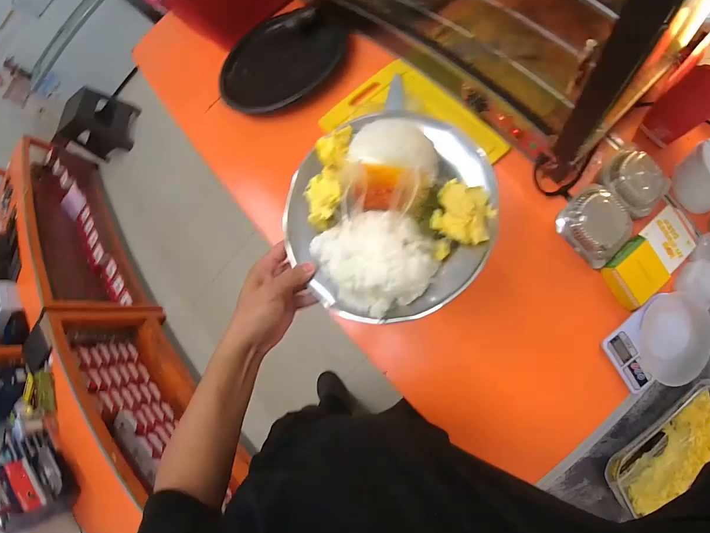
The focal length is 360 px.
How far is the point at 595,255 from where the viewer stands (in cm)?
54.4

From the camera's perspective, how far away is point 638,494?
44.0 centimetres

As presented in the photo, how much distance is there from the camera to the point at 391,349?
84.2 cm

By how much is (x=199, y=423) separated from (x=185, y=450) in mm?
40

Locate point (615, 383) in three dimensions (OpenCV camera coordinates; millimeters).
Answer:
(497, 218, 533)

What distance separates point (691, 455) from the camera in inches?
15.57

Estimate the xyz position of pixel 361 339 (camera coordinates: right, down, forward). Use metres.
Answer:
(0.016, 0.188, 0.914)

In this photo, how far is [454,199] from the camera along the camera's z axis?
33.9cm

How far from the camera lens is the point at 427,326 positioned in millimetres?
777

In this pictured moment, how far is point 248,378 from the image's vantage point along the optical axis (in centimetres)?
37.3

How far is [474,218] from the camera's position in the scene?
33.0cm

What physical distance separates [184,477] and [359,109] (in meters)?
0.745

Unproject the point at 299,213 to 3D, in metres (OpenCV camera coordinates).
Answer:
(-0.064, -0.060, 0.406)

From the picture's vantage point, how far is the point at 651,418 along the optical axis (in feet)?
1.548
